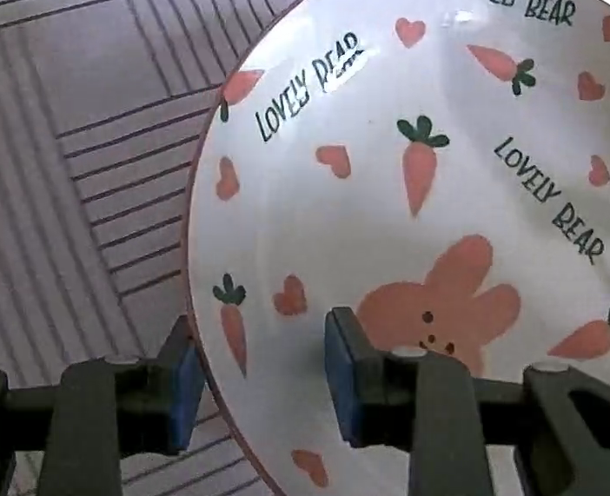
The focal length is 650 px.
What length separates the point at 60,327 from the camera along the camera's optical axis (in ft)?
0.85

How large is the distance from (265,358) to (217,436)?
0.447 feet

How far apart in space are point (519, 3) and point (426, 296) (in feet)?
0.33

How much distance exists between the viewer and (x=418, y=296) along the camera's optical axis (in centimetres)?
18.2

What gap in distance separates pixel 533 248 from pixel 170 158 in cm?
17.0

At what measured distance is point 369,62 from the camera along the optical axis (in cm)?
18.0

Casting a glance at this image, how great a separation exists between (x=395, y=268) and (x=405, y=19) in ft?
0.24

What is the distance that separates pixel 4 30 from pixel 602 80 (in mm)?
264

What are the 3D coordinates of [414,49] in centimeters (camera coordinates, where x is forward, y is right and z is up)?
(18.5, 3.3, 5.8)

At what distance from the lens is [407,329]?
0.585 ft

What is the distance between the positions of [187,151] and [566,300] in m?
0.18

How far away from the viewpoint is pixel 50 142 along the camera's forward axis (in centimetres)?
27.6

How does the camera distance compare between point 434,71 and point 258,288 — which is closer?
point 258,288

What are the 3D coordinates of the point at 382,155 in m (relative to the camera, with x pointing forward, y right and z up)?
(0.183, 0.022, 0.026)

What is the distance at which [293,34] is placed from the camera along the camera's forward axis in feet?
0.56

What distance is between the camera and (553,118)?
0.20 meters

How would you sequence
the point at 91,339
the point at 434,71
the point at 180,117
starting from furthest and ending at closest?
1. the point at 180,117
2. the point at 91,339
3. the point at 434,71

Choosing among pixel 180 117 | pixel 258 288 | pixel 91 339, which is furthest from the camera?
pixel 180 117

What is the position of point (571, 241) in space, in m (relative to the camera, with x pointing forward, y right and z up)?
(0.203, 0.088, 0.001)

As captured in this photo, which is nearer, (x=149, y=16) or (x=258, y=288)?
(x=258, y=288)

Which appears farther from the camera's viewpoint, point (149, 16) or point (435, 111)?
point (149, 16)

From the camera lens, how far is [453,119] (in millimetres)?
192

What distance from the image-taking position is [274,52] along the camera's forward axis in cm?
16.8
